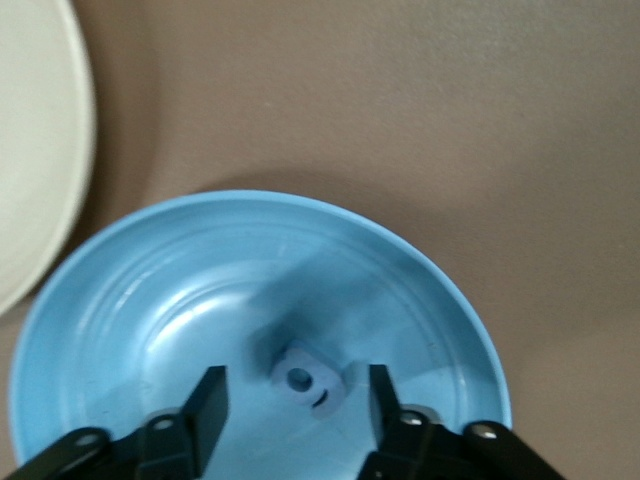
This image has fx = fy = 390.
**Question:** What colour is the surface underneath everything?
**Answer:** The surface is brown.

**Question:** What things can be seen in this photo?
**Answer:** There are two round dishes, a small chunky piece with a hole in it, and two black gripper fingers.

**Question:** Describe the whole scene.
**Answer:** A blue round dish sits on a brown surface, with a small pale bluish piece with a hole in it lying inside. Part of a cream-white round dish shows at the upper left. Two black gripper fingers reach in from the bottom edge, on either side of the small piece, and the picture is a little blurry.

